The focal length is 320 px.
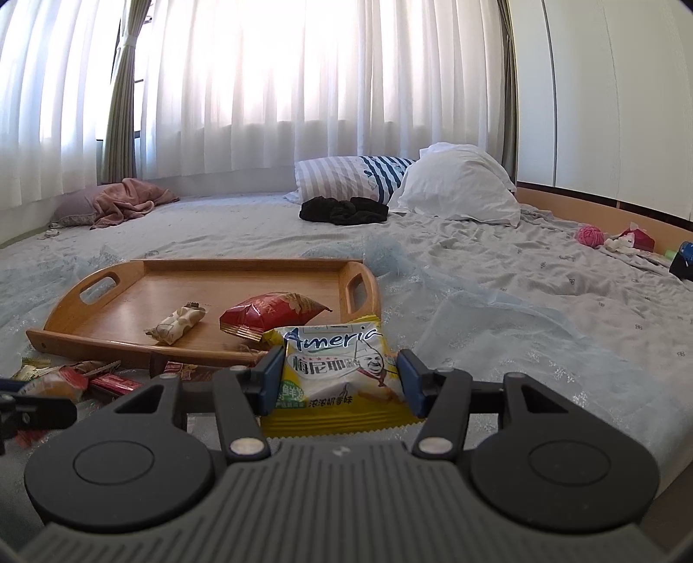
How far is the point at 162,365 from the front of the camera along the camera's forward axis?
0.211 meters

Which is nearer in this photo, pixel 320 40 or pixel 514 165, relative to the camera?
pixel 320 40

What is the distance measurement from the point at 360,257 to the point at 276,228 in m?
0.395

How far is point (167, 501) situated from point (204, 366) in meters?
0.185

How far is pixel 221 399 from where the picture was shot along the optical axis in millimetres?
76

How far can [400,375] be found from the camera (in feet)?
0.410

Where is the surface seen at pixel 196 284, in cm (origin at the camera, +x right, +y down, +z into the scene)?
(-19.4, 1.0, 39.5)

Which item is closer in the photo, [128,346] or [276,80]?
[128,346]

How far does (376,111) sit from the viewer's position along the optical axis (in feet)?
5.272

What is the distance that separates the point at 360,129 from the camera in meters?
1.628

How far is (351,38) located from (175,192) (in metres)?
1.330

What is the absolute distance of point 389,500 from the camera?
42mm

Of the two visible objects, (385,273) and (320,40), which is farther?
(320,40)

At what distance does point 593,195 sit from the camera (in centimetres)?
100.2

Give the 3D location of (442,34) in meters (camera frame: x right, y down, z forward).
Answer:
(0.581, -1.430, 1.449)

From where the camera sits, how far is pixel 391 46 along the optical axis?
1472 mm

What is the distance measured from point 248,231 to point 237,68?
1281mm

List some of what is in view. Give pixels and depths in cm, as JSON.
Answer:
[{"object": "red bag", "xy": [268, 310], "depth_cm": 26.4}, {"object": "yellow snack bag", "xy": [337, 368], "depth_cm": 13.5}, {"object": "tray", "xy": [242, 281], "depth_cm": 41.1}, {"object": "beige bar", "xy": [177, 322], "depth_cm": 26.8}]
